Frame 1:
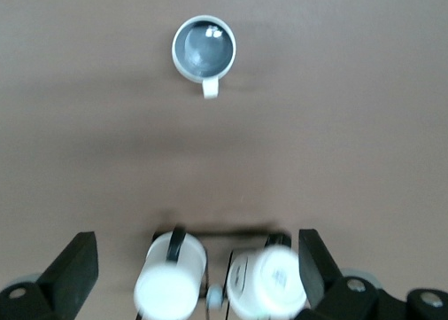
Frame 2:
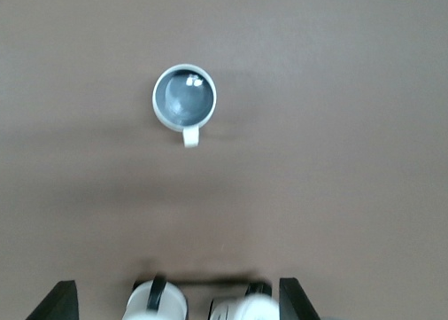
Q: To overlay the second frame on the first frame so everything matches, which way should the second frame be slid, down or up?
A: up
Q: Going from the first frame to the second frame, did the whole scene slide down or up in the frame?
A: down
